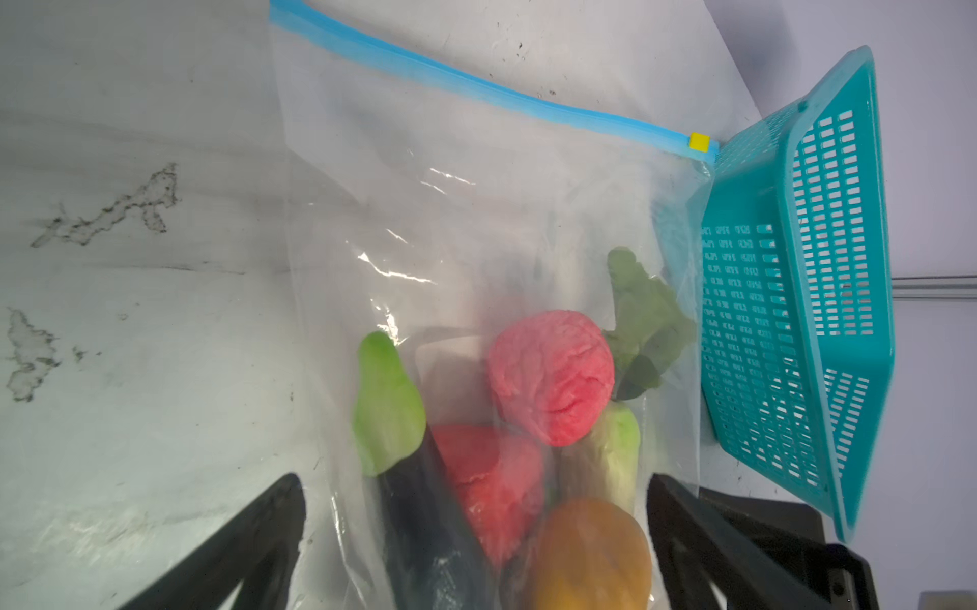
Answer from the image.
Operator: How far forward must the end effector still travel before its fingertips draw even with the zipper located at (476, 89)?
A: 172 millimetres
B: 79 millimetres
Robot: A: 172 millimetres
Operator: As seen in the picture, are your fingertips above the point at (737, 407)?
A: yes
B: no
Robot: B: no
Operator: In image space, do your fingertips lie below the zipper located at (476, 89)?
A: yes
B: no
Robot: A: yes
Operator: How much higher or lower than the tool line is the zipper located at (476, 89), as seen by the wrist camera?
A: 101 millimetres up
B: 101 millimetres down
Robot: A: 101 millimetres up
